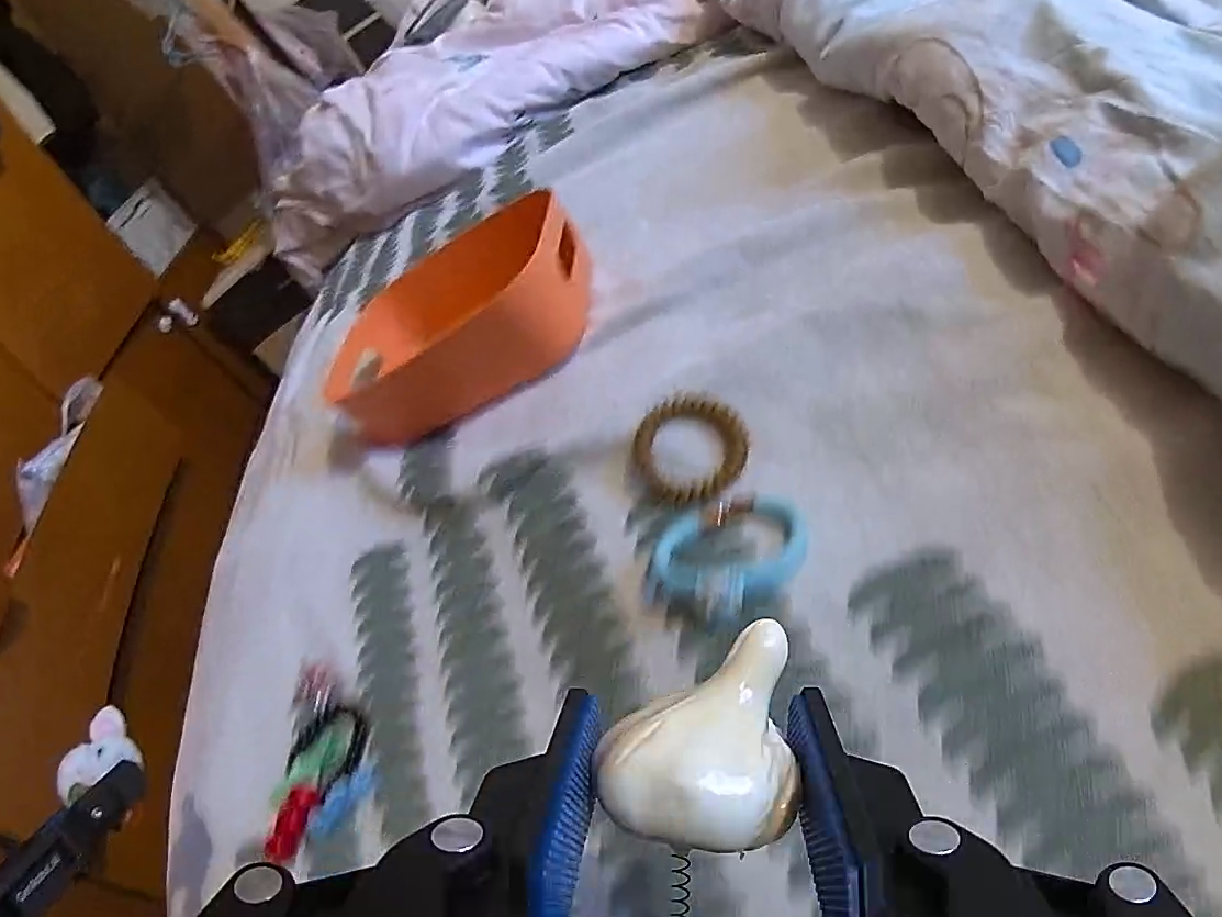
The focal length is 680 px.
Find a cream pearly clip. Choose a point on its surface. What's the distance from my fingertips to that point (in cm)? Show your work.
Where the fingertips would meet: pixel (696, 728), depth ≈ 12.9 cm
Cream pearly clip: pixel (704, 769), depth ≈ 9.7 cm
Forward = object depth − fingertip depth = 9.7 − 12.9 = -3.2 cm
Right of the fingertips ≈ 0.1 cm
Down from the fingertips ≈ -0.2 cm
Total distance = √(forward² + right² + down²) = √((-3.2)² + 0.1² + (-0.2)²) = 3.2 cm
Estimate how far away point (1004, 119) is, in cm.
29.5
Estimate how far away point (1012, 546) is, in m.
0.234
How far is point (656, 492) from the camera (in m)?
0.319
